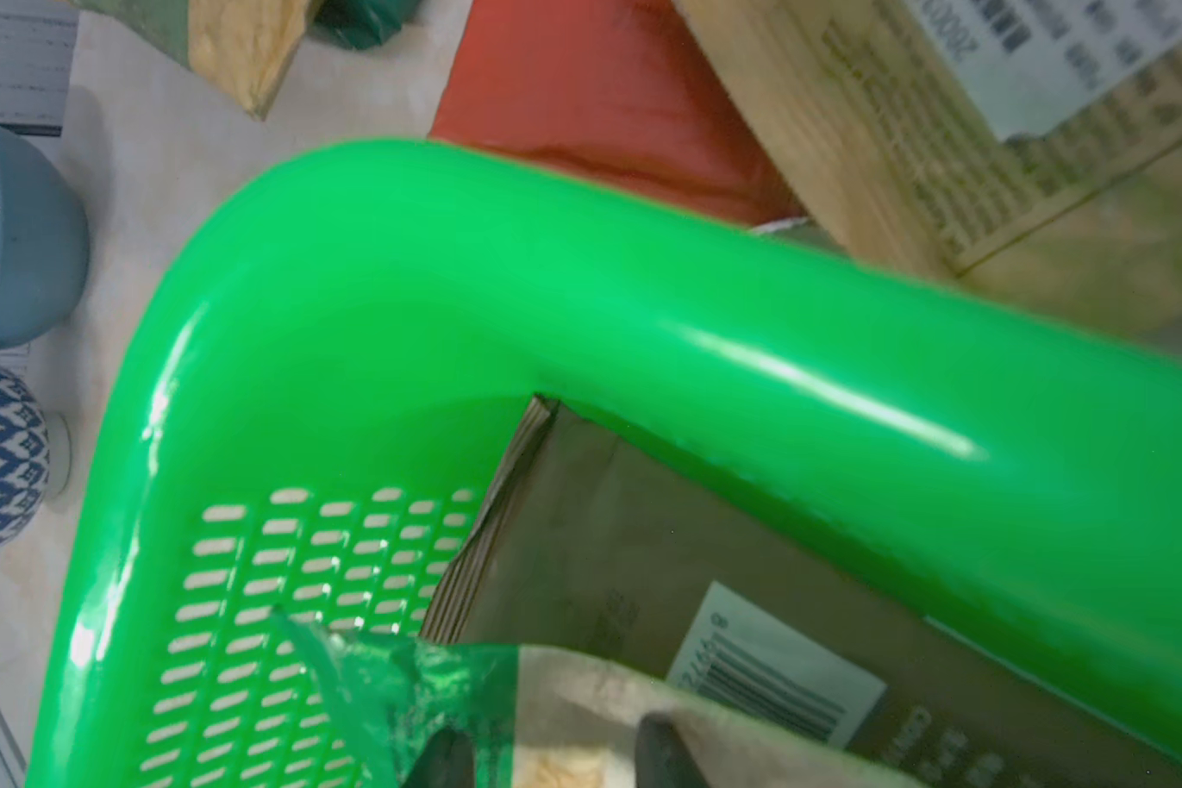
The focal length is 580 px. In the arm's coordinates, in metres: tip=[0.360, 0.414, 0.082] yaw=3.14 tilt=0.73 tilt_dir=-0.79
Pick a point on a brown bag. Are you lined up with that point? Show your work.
Brown bag: at (636, 540)
Spot straight below the gripper: (558, 739)
Error right in the image ~ 0.005 m
Error up in the image ~ 0.028 m
Image right, in the arm's axes = (cos(yaw), sin(yaw)) = (cos(3.14), sin(3.14)) = (-1.000, 0.002)
Image up, in the arm's axes = (-sin(yaw), cos(yaw)) = (-0.002, -1.000)
Move = error right * image right + error up * image up = 0.005 * (-1.000, 0.002) + 0.028 * (-0.002, -1.000) = (-0.005, -0.028) m
Goal = tip + move = (0.360, 0.414) + (-0.005, -0.028) = (0.355, 0.386) m
Length of the move = sqrt((-0.005)**2 + (-0.028)**2) = 0.028 m
Lined up (within 0.02 m)? 0.028 >= 0.02, so no
